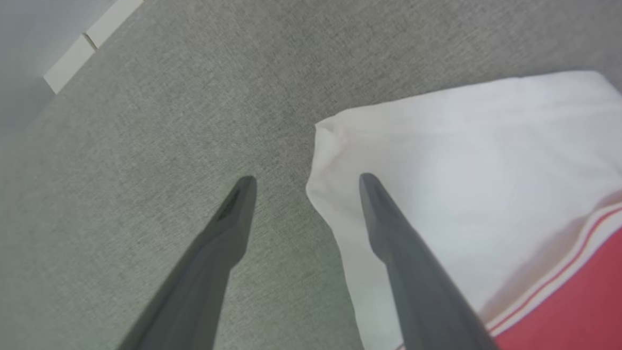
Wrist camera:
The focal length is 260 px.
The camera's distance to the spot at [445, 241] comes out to 116 mm.
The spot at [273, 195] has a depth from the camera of 120 mm.
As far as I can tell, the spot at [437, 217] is 114 mm from the camera.
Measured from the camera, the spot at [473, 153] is 106 mm away.
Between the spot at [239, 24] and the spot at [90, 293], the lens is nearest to the spot at [239, 24].
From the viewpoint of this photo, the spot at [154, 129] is 123 mm away.
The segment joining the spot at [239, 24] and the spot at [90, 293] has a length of 164 mm.
